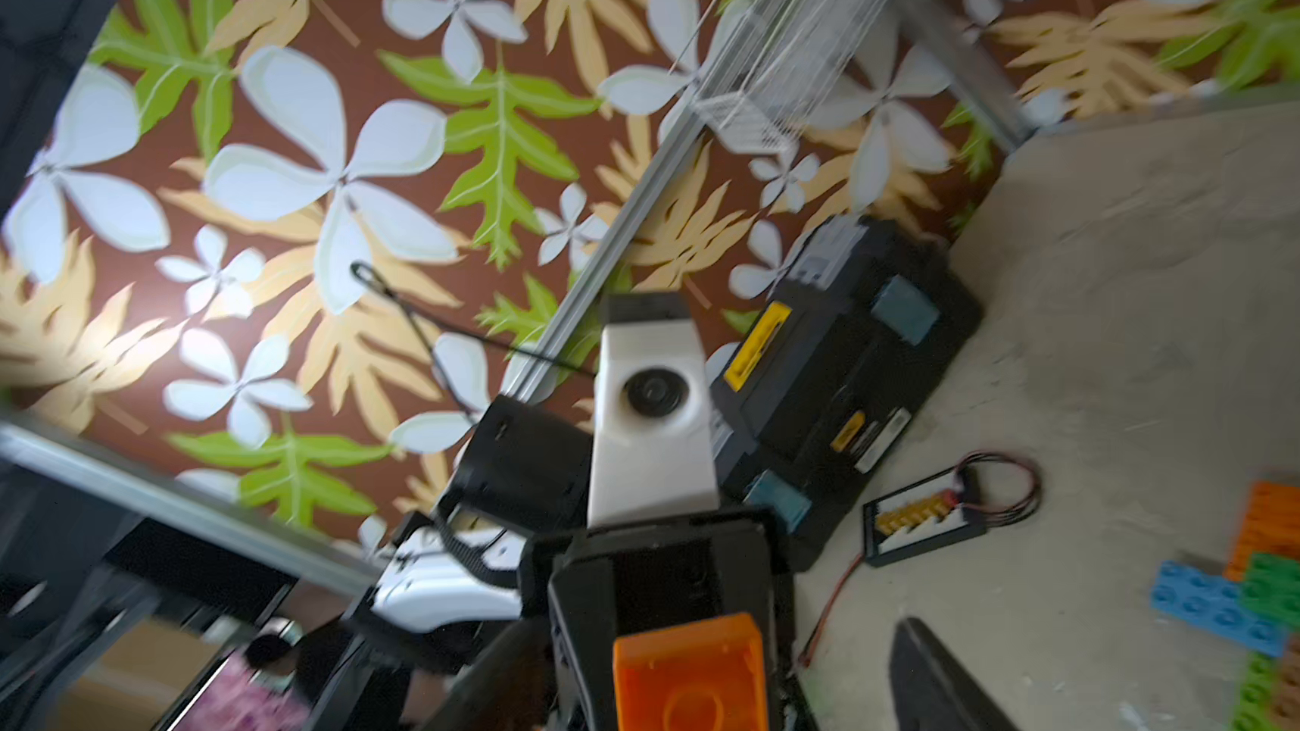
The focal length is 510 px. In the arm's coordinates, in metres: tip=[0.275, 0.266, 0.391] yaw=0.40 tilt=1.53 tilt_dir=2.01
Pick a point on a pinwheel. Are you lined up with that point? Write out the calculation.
Pinwheel: pixel (1293, 614)
Spot straight below the gripper: (769, 679)
Offset right in the image ≈ 0.076 m
Offset up in the image ≈ 0.118 m
Image right, in the arm's axes = (cos(yaw), sin(yaw)) = (cos(0.40), sin(0.40)) = (0.921, 0.389)
Image up, in the arm's axes = (-sin(yaw), cos(yaw)) = (-0.389, 0.921)
Move = offset right × image right + offset up × image up = 0.076 × (0.921, 0.389) + 0.118 × (-0.389, 0.921) = (0.024, 0.138) m
Target = tip + move = (0.275, 0.266) + (0.024, 0.138) = (0.299, 0.404) m
Length of the move = √(0.024² + 0.138²) = 0.140 m
Lined up (within 0.02 m)? 0.140 ≥ 0.02, so no
